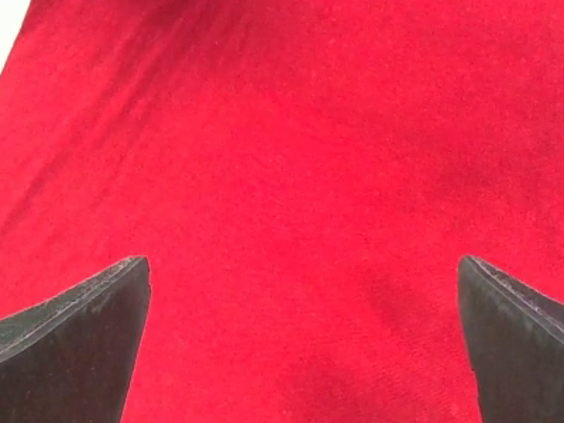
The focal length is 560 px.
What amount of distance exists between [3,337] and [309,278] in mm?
215

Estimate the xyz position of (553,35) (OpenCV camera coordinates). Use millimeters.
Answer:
(138, -89, 272)

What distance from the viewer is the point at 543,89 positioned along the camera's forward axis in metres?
0.270

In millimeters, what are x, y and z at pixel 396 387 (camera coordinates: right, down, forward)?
(58, 88, 276)

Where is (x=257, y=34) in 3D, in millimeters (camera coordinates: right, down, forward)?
(-14, -105, 328)

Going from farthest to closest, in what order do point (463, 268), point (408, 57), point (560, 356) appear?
1. point (408, 57)
2. point (463, 268)
3. point (560, 356)

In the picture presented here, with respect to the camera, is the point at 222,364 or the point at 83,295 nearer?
the point at 83,295

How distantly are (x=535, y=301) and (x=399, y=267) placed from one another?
177 millimetres

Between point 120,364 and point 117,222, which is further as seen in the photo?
point 117,222

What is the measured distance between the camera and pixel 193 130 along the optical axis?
33.3cm

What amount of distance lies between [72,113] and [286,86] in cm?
14.7

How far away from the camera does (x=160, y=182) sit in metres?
0.336

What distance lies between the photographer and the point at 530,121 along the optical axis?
0.271m

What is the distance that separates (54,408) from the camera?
97 mm

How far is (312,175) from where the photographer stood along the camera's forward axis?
1.001ft

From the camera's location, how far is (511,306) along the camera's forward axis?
108mm

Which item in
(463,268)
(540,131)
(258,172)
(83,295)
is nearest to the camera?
(83,295)

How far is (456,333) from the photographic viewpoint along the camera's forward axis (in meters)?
0.270

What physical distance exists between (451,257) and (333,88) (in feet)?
0.370

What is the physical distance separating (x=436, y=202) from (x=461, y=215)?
14 millimetres

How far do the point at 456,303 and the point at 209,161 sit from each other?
0.159m

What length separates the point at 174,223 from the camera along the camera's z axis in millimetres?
329

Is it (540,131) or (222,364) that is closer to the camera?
(540,131)
